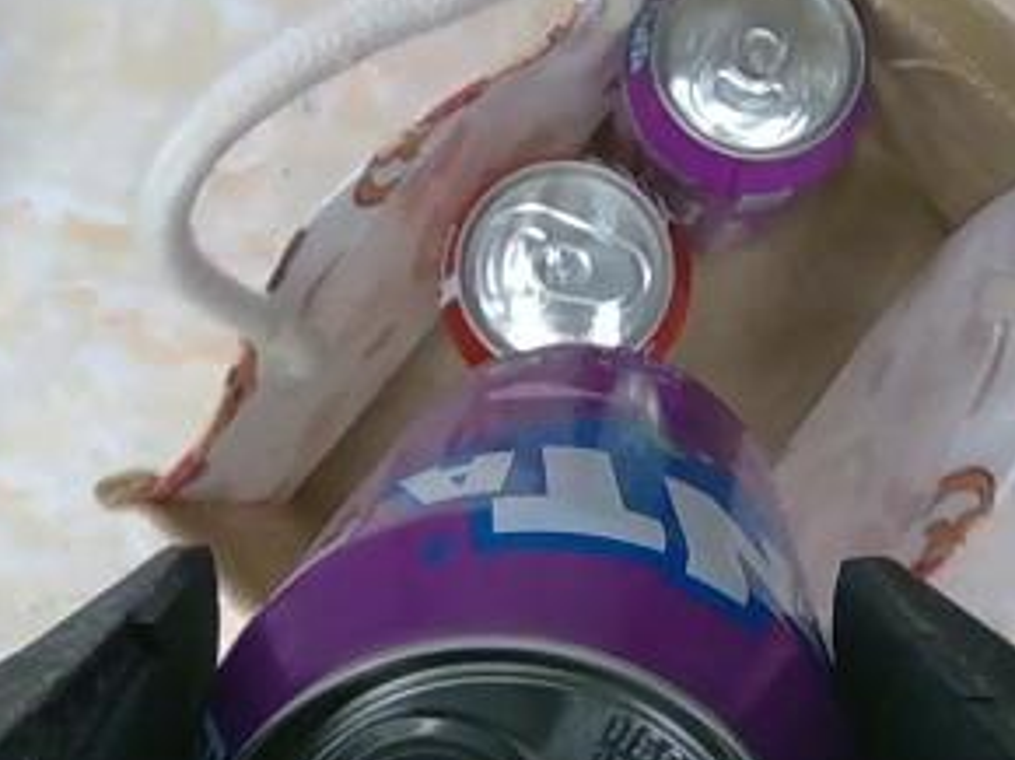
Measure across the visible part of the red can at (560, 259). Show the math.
Real size ≈ 5.7 cm
Edges: (448, 266), (678, 252)
Size in pixels = √((678 − 448)² + (266 − 252)²) = 230 px
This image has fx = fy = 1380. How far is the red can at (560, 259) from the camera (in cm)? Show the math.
Distance = focal length × real size / size in pixels = 1380 × 5.7 / 230 = 34.2 cm
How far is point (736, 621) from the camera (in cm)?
11.9
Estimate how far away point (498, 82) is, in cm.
32.1
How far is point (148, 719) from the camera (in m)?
0.110
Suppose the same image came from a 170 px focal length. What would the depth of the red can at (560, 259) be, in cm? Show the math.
Distance = focal length × real size / size in pixels = 170 × 5.7 / 230 = 4.2 cm
